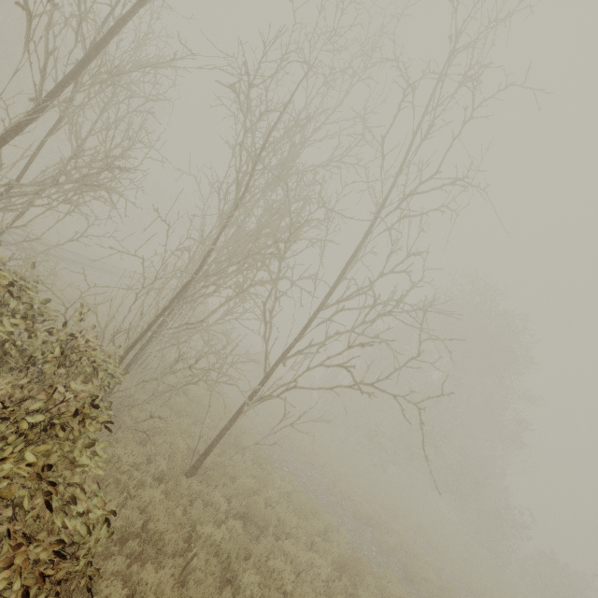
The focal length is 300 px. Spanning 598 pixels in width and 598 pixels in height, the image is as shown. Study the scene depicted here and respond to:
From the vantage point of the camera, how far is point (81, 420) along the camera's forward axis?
11.4ft

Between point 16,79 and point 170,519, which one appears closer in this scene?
point 170,519

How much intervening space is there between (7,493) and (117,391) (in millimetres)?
4579

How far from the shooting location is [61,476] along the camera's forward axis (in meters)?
3.22

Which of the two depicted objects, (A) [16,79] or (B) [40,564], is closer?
(B) [40,564]

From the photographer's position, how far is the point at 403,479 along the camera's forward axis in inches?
1124

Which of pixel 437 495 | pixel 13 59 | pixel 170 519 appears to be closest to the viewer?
pixel 170 519

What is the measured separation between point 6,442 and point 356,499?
56.0 feet

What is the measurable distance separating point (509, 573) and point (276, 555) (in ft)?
91.2

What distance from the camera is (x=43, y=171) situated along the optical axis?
6.38 meters

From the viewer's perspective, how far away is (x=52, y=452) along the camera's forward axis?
3488 millimetres

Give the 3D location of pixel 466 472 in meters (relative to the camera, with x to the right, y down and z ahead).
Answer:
(12.15, 12.55, 21.66)

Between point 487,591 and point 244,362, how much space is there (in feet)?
61.1

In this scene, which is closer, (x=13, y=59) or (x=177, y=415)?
(x=177, y=415)

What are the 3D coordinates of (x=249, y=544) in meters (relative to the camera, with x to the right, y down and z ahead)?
(-1.17, 5.73, 6.98)

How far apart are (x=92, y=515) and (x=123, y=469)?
3848mm

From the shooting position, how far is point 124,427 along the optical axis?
6172 millimetres

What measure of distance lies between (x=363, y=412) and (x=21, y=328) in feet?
72.7

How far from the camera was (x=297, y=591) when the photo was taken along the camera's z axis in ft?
21.5

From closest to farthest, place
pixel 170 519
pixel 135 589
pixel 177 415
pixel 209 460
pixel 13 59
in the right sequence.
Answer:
pixel 135 589 < pixel 170 519 < pixel 209 460 < pixel 177 415 < pixel 13 59

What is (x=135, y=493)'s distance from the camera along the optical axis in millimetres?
6004
